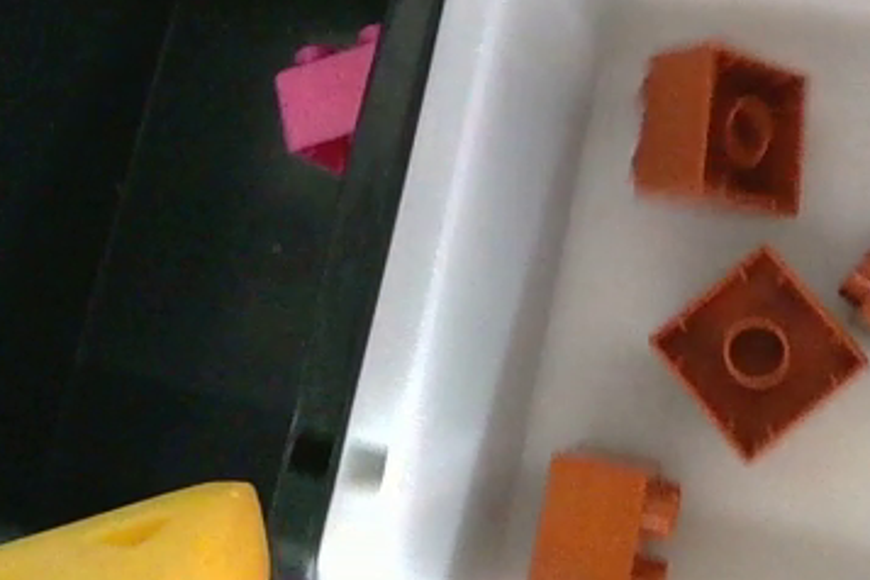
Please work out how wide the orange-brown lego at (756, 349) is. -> 0.031 metres
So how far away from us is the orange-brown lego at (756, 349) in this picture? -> 0.196 metres
